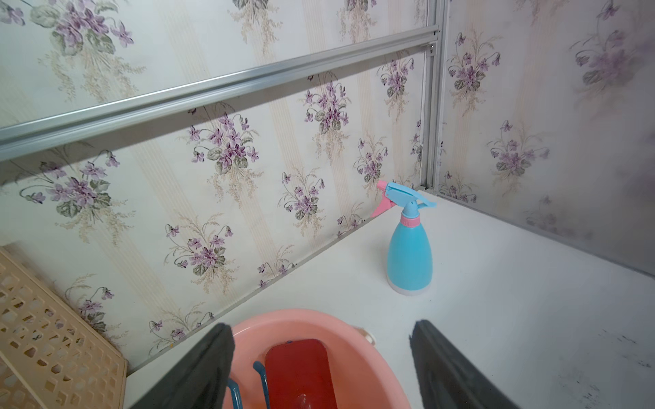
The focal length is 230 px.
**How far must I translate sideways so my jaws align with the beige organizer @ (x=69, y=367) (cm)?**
left by 34.6

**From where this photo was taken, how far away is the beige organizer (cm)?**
31.2

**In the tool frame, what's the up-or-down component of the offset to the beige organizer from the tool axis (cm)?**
down by 24.2

